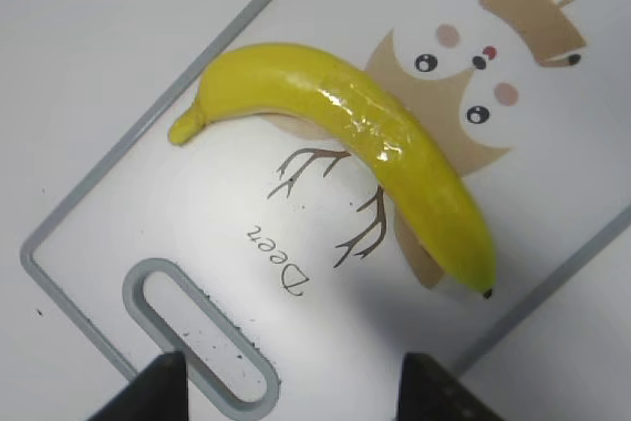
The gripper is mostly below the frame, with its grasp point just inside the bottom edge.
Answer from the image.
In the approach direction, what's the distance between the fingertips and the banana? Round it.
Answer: 0.17 metres
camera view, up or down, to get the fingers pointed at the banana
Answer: up
